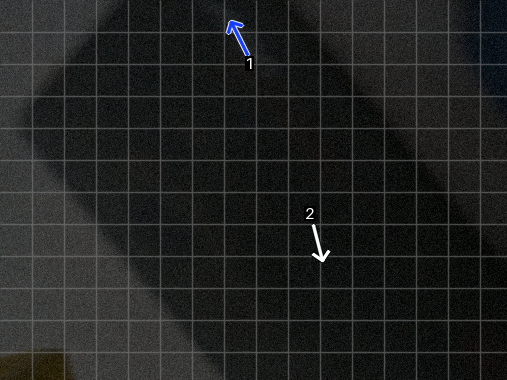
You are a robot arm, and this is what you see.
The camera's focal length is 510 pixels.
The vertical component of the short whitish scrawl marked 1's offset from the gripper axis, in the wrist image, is 5.6 cm up.
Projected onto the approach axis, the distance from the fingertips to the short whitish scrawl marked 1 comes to 4.6 cm.
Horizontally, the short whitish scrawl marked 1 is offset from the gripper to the left.
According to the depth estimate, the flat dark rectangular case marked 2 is 11.8 cm from the camera.
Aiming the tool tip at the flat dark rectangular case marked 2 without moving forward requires 0.1 cm to the left and 0.6 cm up.
